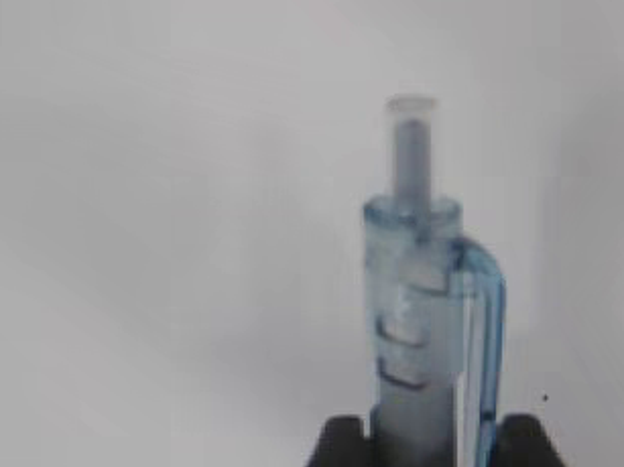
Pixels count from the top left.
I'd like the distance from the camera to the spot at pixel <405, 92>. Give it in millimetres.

About 174 millimetres.

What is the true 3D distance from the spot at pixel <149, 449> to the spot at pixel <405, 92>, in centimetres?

Roughly 9 centimetres in a straight line.

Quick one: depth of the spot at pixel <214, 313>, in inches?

8 inches or so.

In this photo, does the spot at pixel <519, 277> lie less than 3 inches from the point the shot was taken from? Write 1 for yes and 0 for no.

0

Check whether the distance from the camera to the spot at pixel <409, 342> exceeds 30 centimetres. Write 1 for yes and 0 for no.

0

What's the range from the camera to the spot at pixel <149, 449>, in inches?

Maybe 8 inches.

